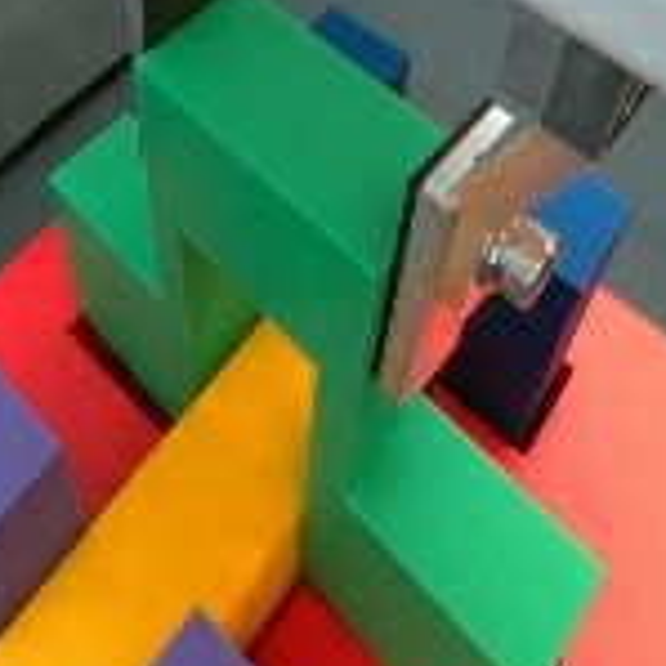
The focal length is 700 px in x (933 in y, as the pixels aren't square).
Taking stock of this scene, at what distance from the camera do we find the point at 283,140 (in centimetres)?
13.1

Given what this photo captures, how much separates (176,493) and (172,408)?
0.047 metres

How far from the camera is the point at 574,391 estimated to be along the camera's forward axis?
233 mm

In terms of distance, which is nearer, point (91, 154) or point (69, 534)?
point (69, 534)

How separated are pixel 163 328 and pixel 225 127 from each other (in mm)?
68

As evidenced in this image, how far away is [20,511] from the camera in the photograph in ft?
0.456

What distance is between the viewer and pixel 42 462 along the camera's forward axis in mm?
141

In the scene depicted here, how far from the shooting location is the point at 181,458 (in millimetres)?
174

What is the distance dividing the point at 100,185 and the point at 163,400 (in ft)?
0.173

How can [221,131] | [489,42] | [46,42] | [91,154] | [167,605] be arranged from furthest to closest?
[489,42] → [46,42] → [91,154] → [167,605] → [221,131]

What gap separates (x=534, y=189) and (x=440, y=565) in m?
0.074

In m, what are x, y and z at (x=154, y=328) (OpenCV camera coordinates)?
(-0.050, -0.001, 0.193)

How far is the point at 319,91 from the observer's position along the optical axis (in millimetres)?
140

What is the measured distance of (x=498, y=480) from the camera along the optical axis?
6.63 inches

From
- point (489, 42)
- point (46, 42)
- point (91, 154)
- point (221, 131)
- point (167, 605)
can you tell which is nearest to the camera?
point (221, 131)

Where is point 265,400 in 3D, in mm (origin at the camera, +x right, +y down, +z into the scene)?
(-18, 13, 186)

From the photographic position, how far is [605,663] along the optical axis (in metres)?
0.192

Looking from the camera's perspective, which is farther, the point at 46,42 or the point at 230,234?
the point at 46,42

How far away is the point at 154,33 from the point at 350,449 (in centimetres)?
7.6

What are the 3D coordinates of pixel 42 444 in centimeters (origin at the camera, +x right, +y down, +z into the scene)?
(-6.2, 1.8, 14.2)

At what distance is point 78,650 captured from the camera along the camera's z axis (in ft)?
0.489

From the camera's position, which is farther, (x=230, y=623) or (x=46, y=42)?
(x=46, y=42)

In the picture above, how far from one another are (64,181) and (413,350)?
12.3 centimetres
